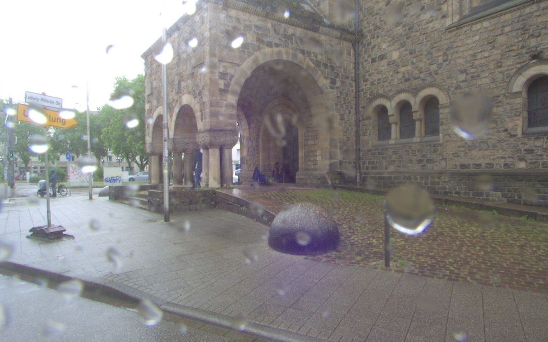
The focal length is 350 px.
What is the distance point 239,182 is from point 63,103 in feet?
42.6

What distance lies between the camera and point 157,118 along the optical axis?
51.1 feet

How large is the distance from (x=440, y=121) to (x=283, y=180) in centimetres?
771

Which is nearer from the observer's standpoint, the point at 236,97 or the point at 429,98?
the point at 236,97

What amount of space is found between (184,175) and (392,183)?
8.34 m

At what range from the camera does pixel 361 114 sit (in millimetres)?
15382

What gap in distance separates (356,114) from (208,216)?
8710 millimetres

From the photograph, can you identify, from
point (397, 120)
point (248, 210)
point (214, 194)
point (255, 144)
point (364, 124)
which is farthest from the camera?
point (255, 144)

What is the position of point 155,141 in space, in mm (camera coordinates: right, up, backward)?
(-5531, 1322, -16190)

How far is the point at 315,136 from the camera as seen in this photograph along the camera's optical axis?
15.2m

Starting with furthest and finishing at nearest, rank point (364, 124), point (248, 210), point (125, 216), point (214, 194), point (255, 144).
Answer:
point (255, 144) > point (364, 124) > point (214, 194) > point (125, 216) > point (248, 210)

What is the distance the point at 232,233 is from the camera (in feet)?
24.2

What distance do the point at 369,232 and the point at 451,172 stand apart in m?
6.85

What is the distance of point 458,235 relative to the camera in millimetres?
6891

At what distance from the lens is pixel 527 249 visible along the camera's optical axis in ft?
19.5

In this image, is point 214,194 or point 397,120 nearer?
point 214,194

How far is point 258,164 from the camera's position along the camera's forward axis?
18.7 meters

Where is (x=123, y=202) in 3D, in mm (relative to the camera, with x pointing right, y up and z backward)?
(-6042, -1223, -13829)

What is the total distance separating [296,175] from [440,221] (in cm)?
1003

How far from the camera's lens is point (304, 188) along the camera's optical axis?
49.7 ft

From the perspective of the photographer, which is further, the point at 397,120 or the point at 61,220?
the point at 397,120

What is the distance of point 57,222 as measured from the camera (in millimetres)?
9074

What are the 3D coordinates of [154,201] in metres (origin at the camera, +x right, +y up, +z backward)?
(-3.73, -0.90, -10.75)
